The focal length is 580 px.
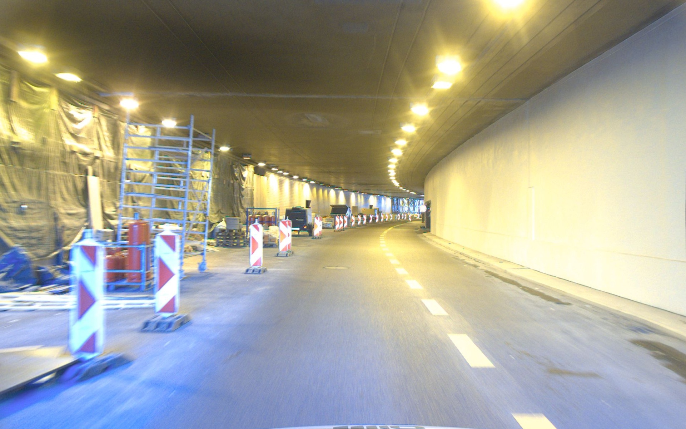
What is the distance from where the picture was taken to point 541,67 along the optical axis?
39.6 ft

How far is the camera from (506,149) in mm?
18054

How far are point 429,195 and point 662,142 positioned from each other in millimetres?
35264

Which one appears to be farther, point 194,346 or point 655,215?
point 655,215

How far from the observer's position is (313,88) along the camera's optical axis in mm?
14389

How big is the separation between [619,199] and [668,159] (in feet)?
5.48

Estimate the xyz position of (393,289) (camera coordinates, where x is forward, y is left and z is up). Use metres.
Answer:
(11.74, -0.92, -1.51)

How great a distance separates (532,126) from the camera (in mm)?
15301

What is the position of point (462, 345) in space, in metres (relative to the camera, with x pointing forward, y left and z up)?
(6.78, -1.33, -1.51)

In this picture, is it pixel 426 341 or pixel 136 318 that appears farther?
pixel 136 318

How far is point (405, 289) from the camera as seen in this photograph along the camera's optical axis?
1171 centimetres

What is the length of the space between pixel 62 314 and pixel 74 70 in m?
6.43

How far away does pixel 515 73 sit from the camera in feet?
41.6

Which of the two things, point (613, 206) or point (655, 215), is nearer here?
point (655, 215)

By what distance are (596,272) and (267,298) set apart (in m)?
6.43

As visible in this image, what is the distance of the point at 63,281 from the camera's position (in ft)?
37.9

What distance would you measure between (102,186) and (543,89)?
39.4 ft

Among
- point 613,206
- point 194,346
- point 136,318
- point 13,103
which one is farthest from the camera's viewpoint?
point 13,103

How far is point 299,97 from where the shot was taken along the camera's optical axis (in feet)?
51.3

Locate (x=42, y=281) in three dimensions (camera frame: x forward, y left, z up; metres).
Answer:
(11.32, 6.00, -1.32)

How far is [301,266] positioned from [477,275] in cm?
486

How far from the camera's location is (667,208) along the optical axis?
891 cm

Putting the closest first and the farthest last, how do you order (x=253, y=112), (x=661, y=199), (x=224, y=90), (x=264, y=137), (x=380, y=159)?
(x=661, y=199) → (x=224, y=90) → (x=253, y=112) → (x=264, y=137) → (x=380, y=159)
